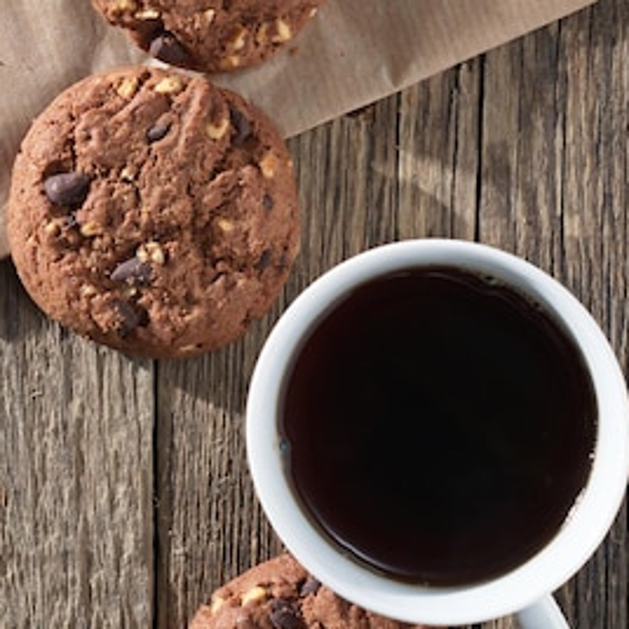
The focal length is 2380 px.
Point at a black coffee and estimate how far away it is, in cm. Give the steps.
Pixel: (440, 425)
Edge pixels: (343, 301), (536, 550)
Span in pixels = √((536 − 343)² + (550 − 301)²) = 315 px
Physical span ≈ 7.1 cm
Distance from the camera = focal length × physical span ÷ span in pixels = 2380 × 7.1 ÷ 315 = 53.6 cm
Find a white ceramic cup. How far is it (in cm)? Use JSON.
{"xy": [468, 597], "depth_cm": 52.1}
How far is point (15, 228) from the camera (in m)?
0.548
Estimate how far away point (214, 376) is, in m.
0.573
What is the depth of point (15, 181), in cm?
54.8
